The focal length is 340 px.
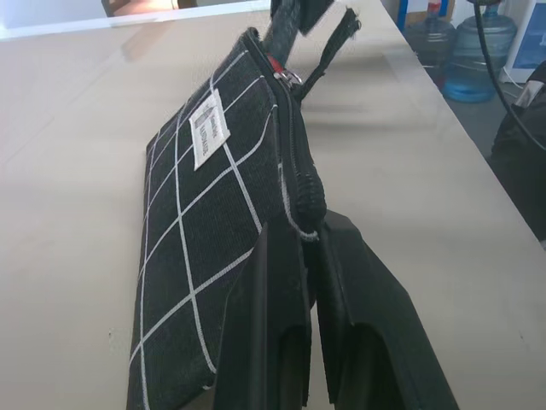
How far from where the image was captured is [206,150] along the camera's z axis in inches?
6.92

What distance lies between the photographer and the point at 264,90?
151 mm

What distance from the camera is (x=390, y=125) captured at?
0.31 m

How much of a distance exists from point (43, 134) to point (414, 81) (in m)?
0.41

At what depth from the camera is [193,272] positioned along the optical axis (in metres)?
0.14

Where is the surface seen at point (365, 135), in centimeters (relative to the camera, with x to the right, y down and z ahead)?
(8.2, -6.0, 29.8)

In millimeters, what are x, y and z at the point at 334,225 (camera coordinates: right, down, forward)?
(14, 5, 78)

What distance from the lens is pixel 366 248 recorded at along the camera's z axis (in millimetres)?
72

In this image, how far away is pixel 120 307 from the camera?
0.20 metres

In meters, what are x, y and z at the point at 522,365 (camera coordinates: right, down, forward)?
(0.115, 0.075, 0.153)

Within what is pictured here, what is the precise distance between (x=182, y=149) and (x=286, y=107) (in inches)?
3.75

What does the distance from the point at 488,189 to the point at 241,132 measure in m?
0.19

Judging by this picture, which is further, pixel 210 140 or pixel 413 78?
pixel 413 78

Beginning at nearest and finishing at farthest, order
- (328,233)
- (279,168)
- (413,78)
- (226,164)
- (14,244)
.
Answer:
(328,233)
(279,168)
(226,164)
(14,244)
(413,78)

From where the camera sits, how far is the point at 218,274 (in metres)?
0.13

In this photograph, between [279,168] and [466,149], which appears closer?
[279,168]

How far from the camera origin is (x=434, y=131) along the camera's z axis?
29.4cm

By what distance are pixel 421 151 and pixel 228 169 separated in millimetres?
192

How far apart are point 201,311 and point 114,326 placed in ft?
0.31

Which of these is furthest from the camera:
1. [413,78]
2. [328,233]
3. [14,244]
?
[413,78]

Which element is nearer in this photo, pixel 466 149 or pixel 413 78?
pixel 466 149

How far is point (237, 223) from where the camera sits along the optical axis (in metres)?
0.13
